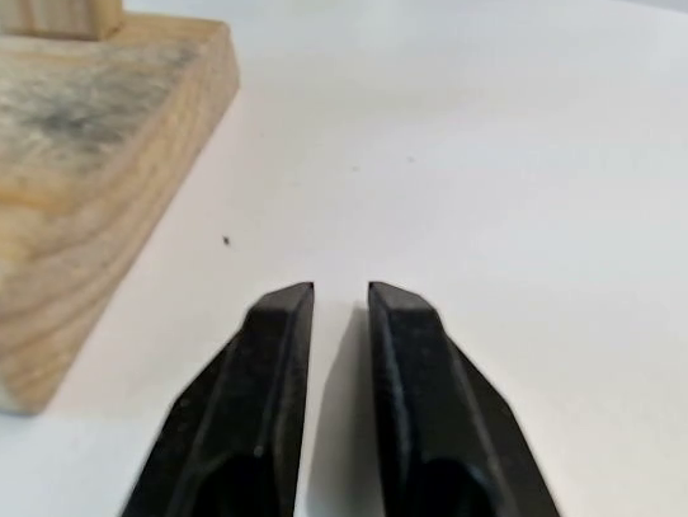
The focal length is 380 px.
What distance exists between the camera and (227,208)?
0.123 m

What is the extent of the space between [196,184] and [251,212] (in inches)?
0.96

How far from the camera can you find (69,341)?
0.084 meters

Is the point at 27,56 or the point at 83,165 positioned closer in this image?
the point at 83,165

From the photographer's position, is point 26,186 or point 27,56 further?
point 27,56

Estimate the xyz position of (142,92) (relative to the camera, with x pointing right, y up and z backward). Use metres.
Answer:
(-0.063, 0.052, -0.122)

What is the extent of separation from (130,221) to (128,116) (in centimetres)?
3.2

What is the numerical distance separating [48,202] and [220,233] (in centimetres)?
4.2

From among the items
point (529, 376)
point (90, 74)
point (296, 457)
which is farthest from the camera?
point (90, 74)

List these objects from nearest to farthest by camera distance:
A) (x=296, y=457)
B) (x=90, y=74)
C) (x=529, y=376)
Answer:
(x=296, y=457) → (x=529, y=376) → (x=90, y=74)

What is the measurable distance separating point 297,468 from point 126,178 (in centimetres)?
8.4

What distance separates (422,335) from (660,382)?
0.217 ft

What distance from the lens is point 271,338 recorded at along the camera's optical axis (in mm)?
71

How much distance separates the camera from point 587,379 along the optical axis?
0.301 feet

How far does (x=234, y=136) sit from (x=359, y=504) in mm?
131

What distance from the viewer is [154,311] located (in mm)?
95

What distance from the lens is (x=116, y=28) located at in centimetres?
15.4

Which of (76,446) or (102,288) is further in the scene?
(102,288)

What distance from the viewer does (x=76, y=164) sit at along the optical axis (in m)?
0.094

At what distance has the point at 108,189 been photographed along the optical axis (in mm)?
95

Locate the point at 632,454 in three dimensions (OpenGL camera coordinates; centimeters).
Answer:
(6.1, -4.1, -8.1)

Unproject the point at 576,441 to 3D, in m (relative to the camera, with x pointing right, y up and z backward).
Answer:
(0.049, -0.039, -0.082)

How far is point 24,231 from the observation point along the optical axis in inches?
3.05
